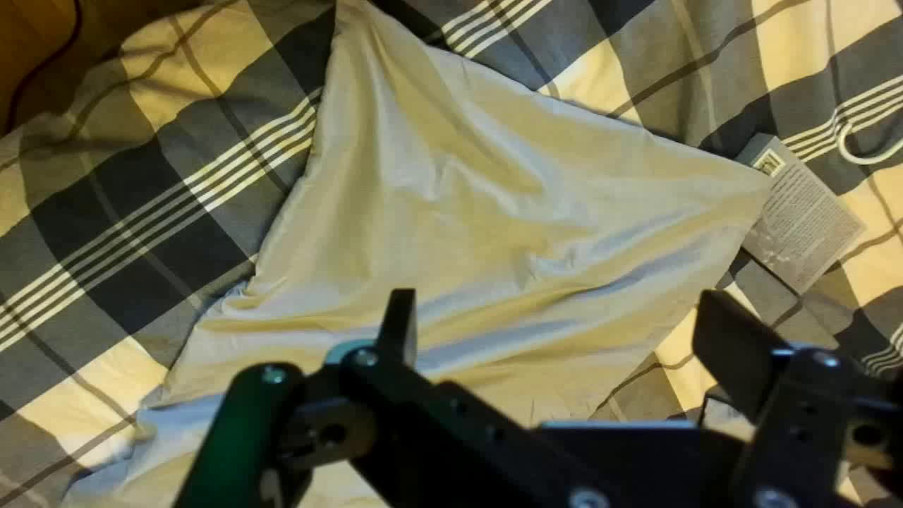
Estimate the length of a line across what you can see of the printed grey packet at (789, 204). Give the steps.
Actual size ≈ 11.2 cm
Edge pixels: (744, 250), (817, 177)
Size in the image = √((817 - 744)² + (250 - 177)²) = 103 px
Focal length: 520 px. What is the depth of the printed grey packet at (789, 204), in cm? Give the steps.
Distance = focal length × actual size / size in the image = 520 × 11.2 / 103 = 56.5 cm
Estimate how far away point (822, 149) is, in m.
0.583
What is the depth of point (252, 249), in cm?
54.4
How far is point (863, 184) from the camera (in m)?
0.600
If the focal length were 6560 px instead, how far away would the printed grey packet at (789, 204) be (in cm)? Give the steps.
Distance = focal length × actual size / size in the image = 6560 × 11.2 / 103 = 713.3 cm
